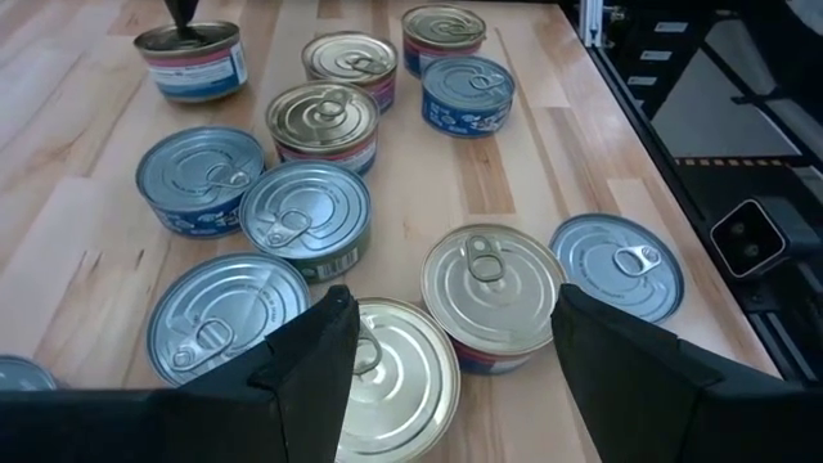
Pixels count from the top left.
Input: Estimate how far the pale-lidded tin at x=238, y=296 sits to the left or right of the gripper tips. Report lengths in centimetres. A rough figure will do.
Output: 11 centimetres to the left
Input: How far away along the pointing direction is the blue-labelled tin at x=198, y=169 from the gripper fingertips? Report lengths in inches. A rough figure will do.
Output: 8 inches
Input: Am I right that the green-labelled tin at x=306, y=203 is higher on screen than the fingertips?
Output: yes
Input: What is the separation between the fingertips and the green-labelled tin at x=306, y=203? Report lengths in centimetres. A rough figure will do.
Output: 19 centimetres
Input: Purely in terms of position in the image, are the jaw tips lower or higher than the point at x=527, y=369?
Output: higher
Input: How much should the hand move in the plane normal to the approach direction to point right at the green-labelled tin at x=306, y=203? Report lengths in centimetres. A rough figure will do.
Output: 8 centimetres to the left, 2 centimetres down
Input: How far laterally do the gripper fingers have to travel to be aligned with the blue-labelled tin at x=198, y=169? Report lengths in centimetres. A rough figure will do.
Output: 16 centimetres to the left
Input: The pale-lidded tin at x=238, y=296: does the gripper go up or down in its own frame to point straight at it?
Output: down
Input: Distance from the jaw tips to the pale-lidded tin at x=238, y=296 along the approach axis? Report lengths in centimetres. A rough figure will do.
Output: 11 centimetres
